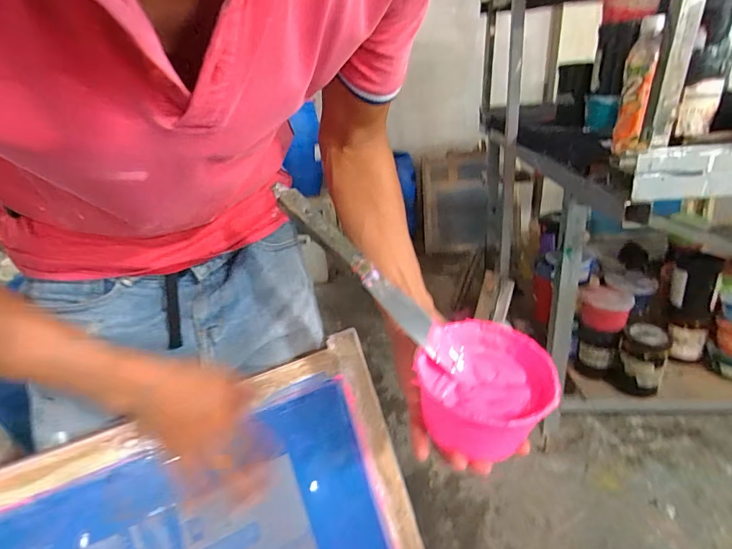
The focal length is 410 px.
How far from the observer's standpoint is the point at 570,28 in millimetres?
1617

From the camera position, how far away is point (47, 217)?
0.377 meters

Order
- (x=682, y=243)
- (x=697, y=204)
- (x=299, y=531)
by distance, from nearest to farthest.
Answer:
(x=299, y=531), (x=682, y=243), (x=697, y=204)

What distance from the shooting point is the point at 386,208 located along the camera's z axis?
461mm

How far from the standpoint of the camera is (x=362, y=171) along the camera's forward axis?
0.458m

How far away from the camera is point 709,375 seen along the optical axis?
41.60 inches

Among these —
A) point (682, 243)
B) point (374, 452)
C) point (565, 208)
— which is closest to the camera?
point (374, 452)

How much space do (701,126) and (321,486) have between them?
2.517ft

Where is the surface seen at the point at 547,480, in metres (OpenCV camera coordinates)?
(0.452, 0.513, 1.024)

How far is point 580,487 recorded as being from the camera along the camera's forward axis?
1014 mm

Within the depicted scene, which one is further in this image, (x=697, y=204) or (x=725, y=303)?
(x=697, y=204)

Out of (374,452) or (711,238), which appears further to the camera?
(711,238)

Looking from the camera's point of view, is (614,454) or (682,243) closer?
(614,454)

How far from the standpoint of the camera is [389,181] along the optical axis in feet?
1.516

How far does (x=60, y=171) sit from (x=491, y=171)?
1.401 metres

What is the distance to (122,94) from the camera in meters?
0.209

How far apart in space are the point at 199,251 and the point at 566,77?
3.196 ft

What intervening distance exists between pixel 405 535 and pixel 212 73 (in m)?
0.568

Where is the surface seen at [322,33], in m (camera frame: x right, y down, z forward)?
(-0.027, -0.152, 0.259)

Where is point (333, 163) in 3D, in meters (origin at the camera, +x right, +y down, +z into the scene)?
(-0.036, -0.126, 0.469)

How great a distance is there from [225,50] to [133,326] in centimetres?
36.2

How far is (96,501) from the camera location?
42.0 centimetres

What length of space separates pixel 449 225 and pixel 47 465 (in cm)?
190.8
